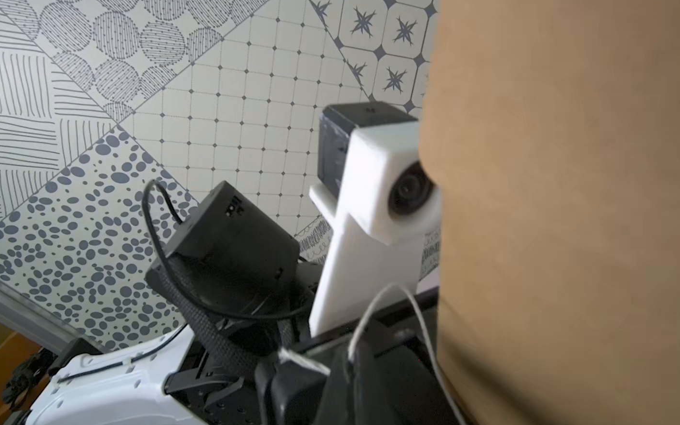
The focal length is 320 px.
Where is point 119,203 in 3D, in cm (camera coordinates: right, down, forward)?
(-37.1, -1.6, 55.7)

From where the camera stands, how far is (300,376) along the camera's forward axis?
0.112 m

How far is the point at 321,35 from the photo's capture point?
1.709 ft

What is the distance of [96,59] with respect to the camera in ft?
1.518

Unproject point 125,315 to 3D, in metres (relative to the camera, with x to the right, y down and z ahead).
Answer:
(-0.408, 0.180, 0.648)

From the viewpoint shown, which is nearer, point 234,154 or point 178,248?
point 178,248

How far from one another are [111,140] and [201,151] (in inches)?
5.17

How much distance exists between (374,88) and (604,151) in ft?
1.898

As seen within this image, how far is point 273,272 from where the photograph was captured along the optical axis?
0.596 feet

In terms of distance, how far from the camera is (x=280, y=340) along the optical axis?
188mm

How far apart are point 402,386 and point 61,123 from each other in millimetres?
606

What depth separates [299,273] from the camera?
0.635ft

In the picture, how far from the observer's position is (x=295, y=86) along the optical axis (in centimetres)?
54.3

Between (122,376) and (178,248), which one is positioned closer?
(178,248)

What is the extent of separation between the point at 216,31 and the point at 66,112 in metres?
0.249

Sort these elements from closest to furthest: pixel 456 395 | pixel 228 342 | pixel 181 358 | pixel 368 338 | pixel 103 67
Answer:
pixel 456 395
pixel 368 338
pixel 228 342
pixel 181 358
pixel 103 67

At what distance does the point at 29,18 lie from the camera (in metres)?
0.425
